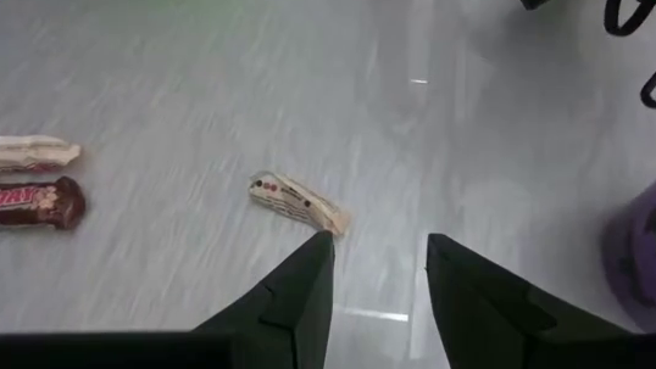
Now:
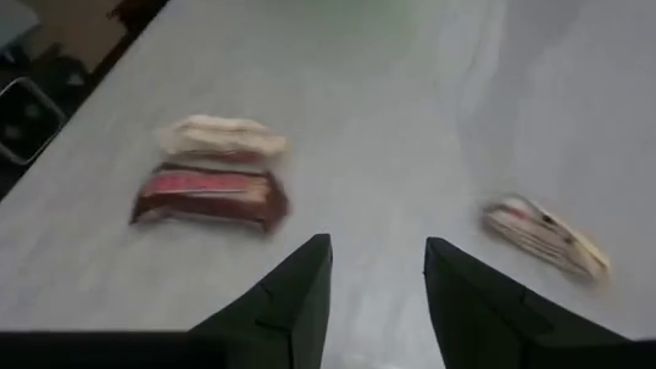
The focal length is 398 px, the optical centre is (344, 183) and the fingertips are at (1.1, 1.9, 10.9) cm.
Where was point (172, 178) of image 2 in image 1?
out of view
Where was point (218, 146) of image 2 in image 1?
[17, 162]
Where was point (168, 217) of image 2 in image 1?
out of view
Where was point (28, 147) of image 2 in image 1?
out of view
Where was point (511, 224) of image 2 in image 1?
[266, 195]
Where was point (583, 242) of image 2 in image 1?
[316, 204]
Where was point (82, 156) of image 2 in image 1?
out of view
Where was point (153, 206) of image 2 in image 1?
out of view
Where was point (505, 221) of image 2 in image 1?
[262, 193]
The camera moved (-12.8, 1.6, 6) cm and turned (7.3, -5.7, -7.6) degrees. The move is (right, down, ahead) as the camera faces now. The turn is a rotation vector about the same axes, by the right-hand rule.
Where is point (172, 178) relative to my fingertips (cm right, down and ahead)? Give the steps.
Match in image 1: out of view, so can't triangulate
Depth ≈ 23.0 cm
Right of the camera = (x - centre x) × depth / focal length = (172 - 344) × 23.0 / 398 = -9.9 cm
Down from the camera = (y - centre y) × depth / focal length = (178 - 183) × 23.0 / 398 = -0.3 cm
Offset = (right, down, depth) - fingertips = (-9.9, -0.3, 23.0) - (1.1, 1.9, 10.9) = (-11.0, -2.2, 12.1) cm
Between the fingers? no
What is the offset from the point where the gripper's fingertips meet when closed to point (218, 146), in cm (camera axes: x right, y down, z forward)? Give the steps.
Match in image 1: (17, 162)
Lens distortion: small
Corrected for the turn = (17, 162) rotated by (-7.3, 5.7, 7.6) degrees = (82, 175)
Shift in x = 82 - 218 = -136 px
Pixels from centre = 82 - 344 = -262 px
Depth = (focal length × move right - pixels from centre × move ahead) / shift = (398 × (-12.8) - (-262) × 6) / (-136) = (-5094.4 - (-1572)) / (-136) = -3522.4 / (-136) = 25.9 cm
Right of the camera = (x - centre x) × depth / focal length = (218 - 344) × 25.9 / 398 = -8.2 cm
Down from the camera = (y - centre y) × depth / focal length = (146 - 183) × 25.9 / 398 = -2.4 cm
Offset = (right, down, depth) - fingertips = (-8.2, -2.4, 25.9) - (1.1, 1.9, 10.9) = (-9.3, -4.3, 15.0) cm
Between the fingers? no
